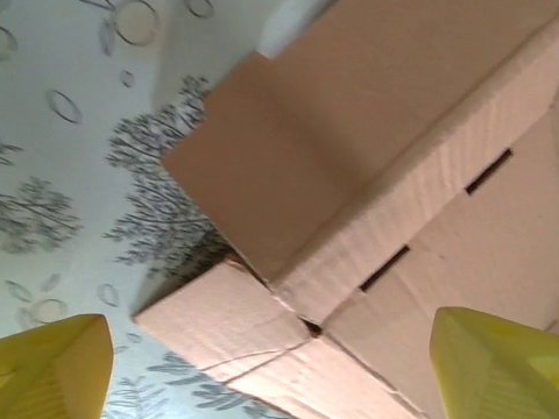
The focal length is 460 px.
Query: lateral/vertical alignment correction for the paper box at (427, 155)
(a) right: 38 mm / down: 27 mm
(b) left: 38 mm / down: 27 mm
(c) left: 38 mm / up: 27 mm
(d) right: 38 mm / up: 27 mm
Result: (d) right: 38 mm / up: 27 mm
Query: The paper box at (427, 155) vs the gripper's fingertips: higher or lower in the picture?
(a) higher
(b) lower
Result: (a) higher
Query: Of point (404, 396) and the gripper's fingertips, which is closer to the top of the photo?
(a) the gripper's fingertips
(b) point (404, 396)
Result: (a) the gripper's fingertips
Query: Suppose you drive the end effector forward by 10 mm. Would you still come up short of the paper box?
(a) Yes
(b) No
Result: (a) Yes
